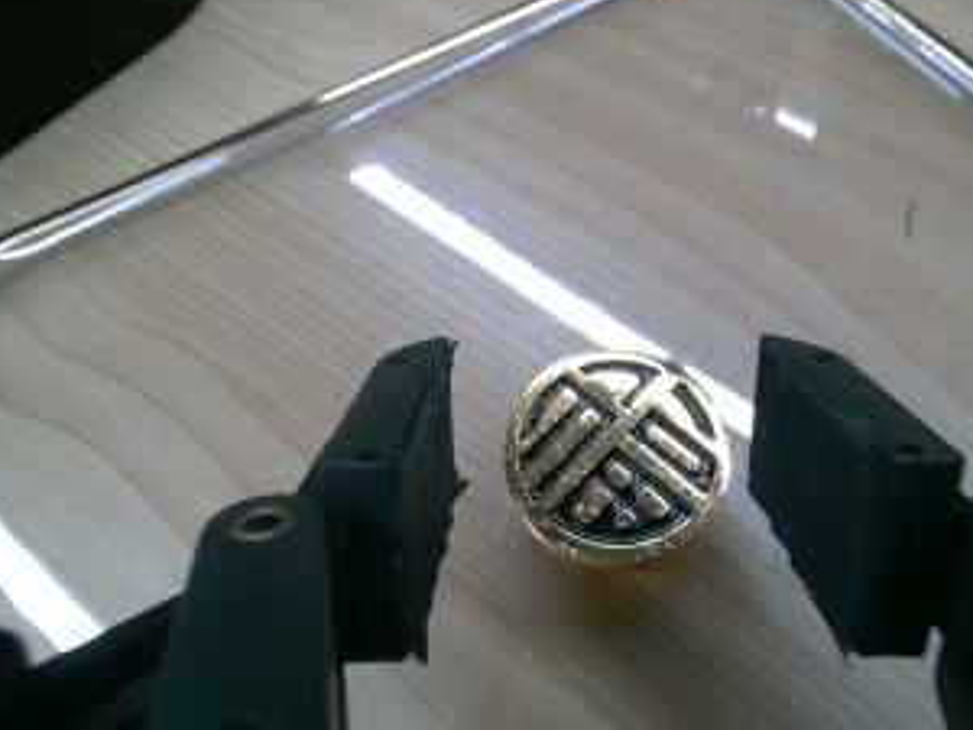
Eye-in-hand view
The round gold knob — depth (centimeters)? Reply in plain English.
Seen from the camera, the round gold knob lies at a depth of 9.5 cm.
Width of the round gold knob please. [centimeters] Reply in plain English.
The true width of the round gold knob is 2.9 cm.
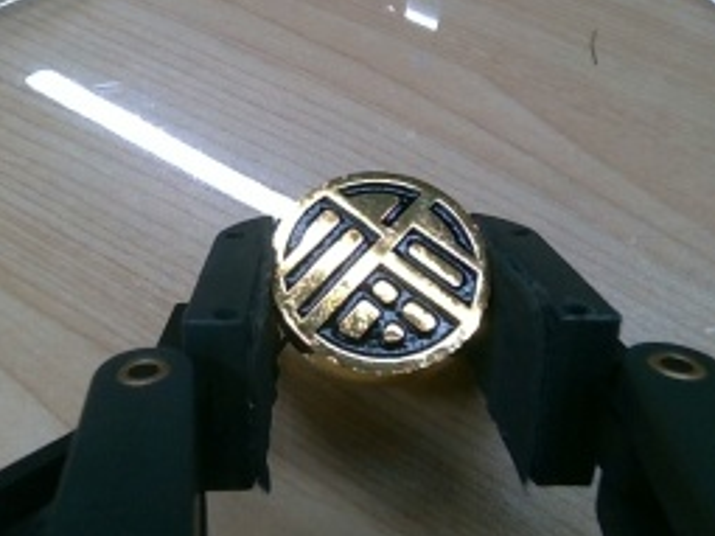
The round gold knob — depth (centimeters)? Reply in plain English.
Seen from the camera, the round gold knob lies at a depth of 7.8 cm.
